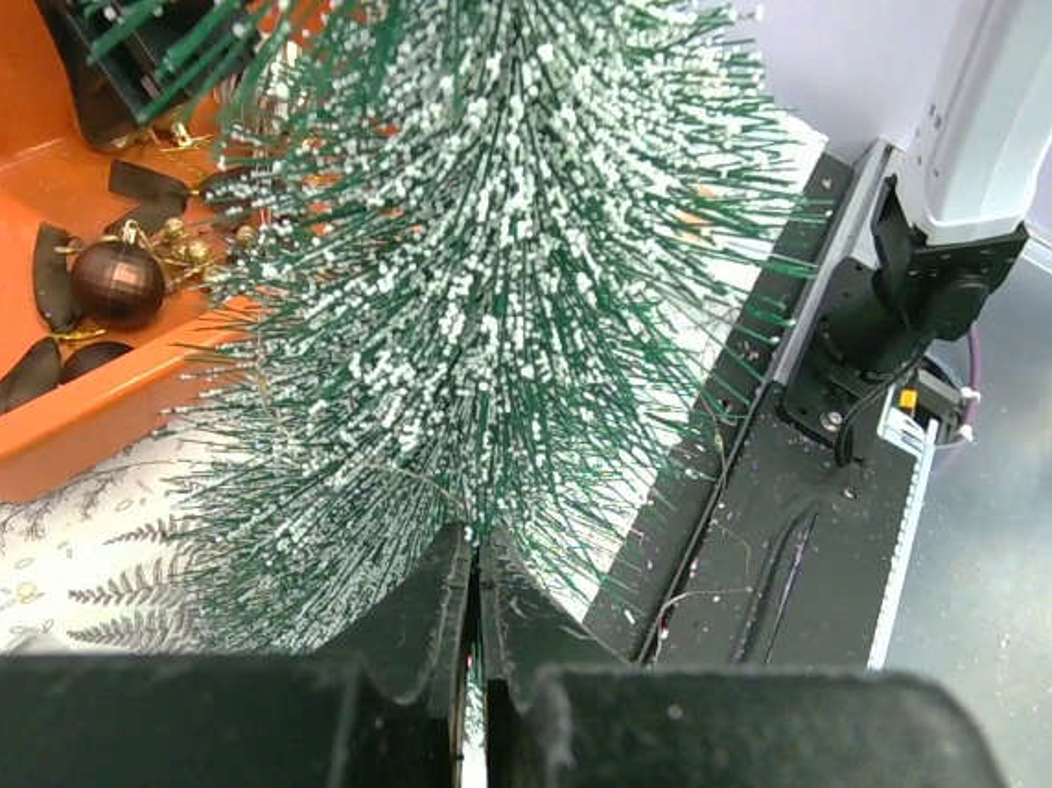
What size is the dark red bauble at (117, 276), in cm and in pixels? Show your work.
Actual size ≈ 4.7 cm
Opposite edges: (117, 242), (117, 328)
Size in pixels = 328 - 242 = 86 px
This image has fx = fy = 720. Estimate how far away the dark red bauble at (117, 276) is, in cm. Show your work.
Distance = focal length × actual size / size in pixels = 720 × 4.7 / 86 = 39.3 cm
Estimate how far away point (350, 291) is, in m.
0.120
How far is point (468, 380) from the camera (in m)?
0.125
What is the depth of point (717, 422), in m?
0.501
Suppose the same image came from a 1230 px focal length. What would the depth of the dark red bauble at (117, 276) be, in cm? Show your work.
Distance = focal length × actual size / size in pixels = 1230 × 4.7 / 86 = 67.2 cm
